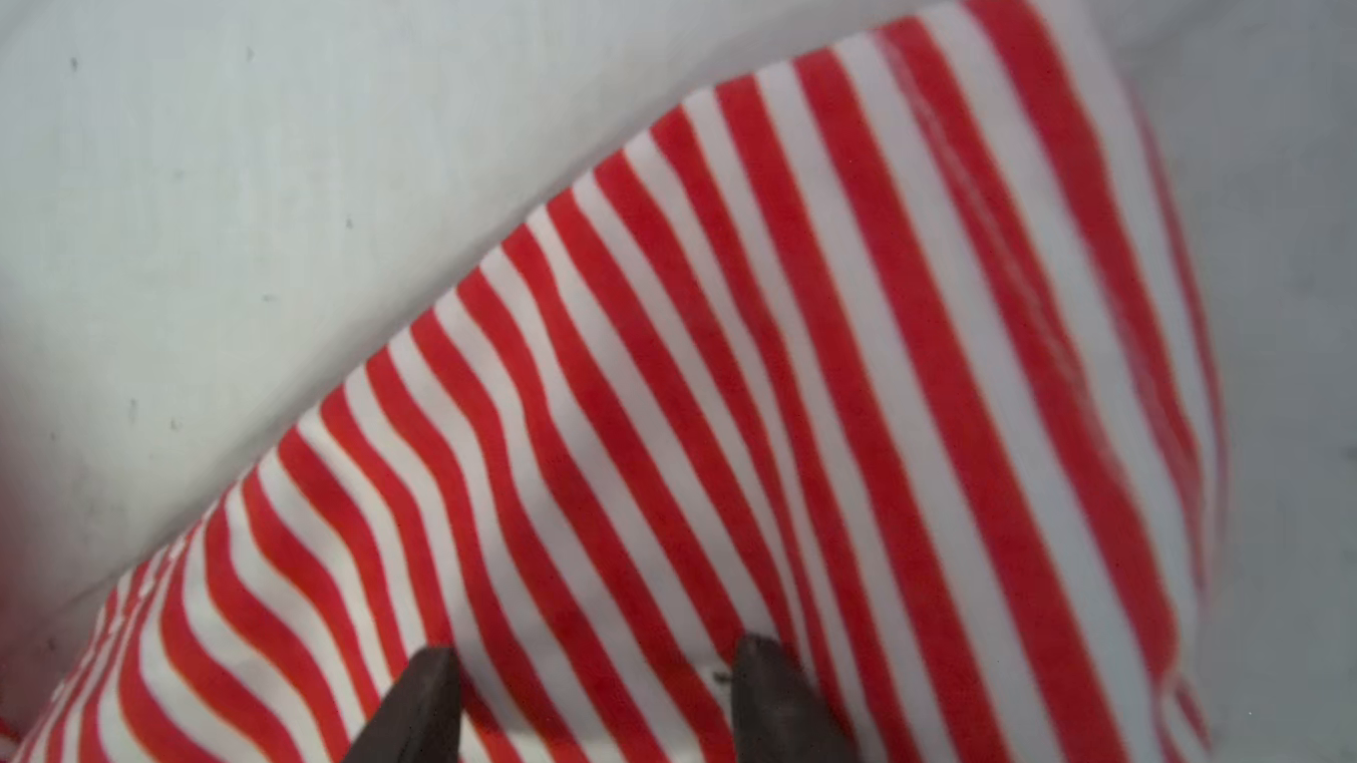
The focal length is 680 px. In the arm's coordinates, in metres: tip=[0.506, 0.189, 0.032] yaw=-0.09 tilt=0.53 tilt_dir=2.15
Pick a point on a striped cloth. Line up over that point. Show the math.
Striped cloth: pixel (625, 467)
Going straight down, the gripper lands at: (590, 665)
Offset right in the picture: about 0.005 m
Offset up in the picture: about 0.028 m
Picture right, in the arm's axes = (cos(yaw), sin(yaw)) = (cos(-0.09), sin(-0.09)) = (0.996, -0.090)
Picture up, in the arm's axes = (-sin(yaw), cos(yaw)) = (0.090, 0.996)
Move = offset right * picture right + offset up * picture up = 0.005 * (0.996, -0.090) + 0.028 * (0.090, 0.996) = (0.007, 0.027) m
New position = tip + move = (0.506, 0.189) + (0.007, 0.027) = (0.513, 0.216) m
Distance to move = sqrt(0.007^2 + 0.027^2) = 0.028 m
Lined up to begin with (within 0.02 m)? 0.028 >= 0.02, so no
